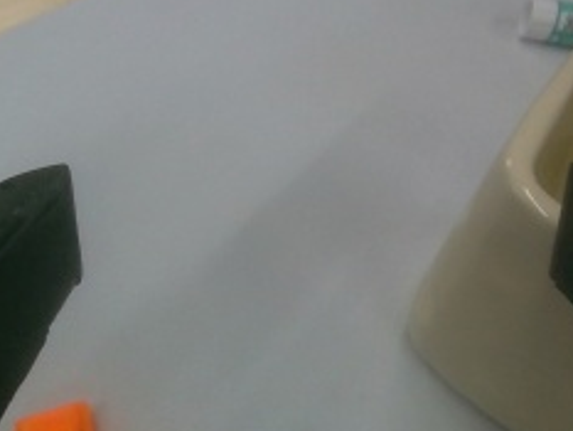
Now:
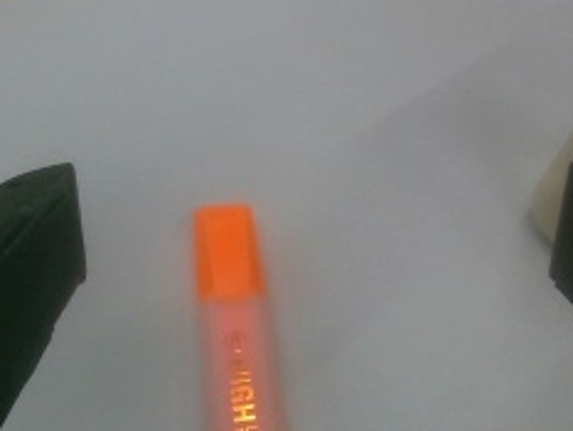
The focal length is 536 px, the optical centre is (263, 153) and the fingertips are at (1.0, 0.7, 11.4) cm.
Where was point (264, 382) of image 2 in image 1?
out of view
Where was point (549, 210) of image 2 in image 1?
[424, 340]
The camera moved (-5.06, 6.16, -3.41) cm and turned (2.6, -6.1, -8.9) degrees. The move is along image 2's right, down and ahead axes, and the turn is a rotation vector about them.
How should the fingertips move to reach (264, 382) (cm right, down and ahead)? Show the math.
Match in image 1: out of view, so can't triangulate
Depth ≈ 17.2 cm
Right of the camera = (x - centre x) × depth / focal length = (264 - 263) × 17.2 / 536 = 0.0 cm
Down from the camera = (y - centre y) × depth / focal length = (382 - 153) × 17.2 / 536 = 7.3 cm
Offset = (right, down, depth) - fingertips = (0.0, 7.3, 17.2) - (1.0, 0.7, 11.4) = (-1.0, 6.6, 5.8) cm
If I closed now, would that point be between the fingertips? no
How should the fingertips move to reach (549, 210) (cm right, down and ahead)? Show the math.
Match in image 1: (424, 340)
Lens distortion: small
Corrected for the turn = (424, 340) rotated by (-2.6, 6.1, 8.9) degrees = (457, 404)
Shift in y = 404 - 210 = 194 px
Pixels from centre = 404 - 153 = 251 px
Depth = (focal length × move down - pixels from centre × move ahead) / shift = (536 × 6.16 - 251 × (-3.41)) / 194 = (3301.76 - (-855.91)) / 194 = 4157.67 / 194 = 21.4 cm
Right of the camera = (x - centre x) × depth / focal length = (549 - 263) × 21.4 / 536 = 11.4 cm
Down from the camera = (y - centre y) × depth / focal length = (210 - 153) × 21.4 / 536 = 2.3 cm
Offset = (right, down, depth) - fingertips = (11.4, 2.3, 21.4) - (1.0, 0.7, 11.4) = (10.4, 1.6, 10.0) cm
If I closed now, would that point be between the fingertips? no
